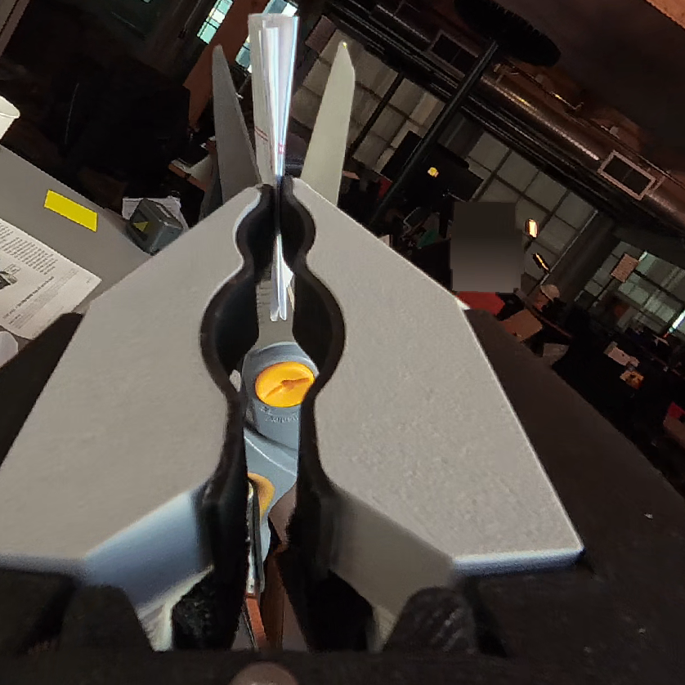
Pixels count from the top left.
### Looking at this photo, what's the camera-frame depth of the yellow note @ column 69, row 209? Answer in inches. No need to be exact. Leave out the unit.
36

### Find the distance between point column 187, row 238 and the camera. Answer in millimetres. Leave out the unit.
109

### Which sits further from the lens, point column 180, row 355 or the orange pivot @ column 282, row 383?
orange pivot @ column 282, row 383

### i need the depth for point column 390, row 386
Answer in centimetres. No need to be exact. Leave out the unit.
9

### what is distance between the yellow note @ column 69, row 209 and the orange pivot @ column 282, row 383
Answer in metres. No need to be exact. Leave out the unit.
0.85

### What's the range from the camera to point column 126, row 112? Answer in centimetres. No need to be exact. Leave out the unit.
316

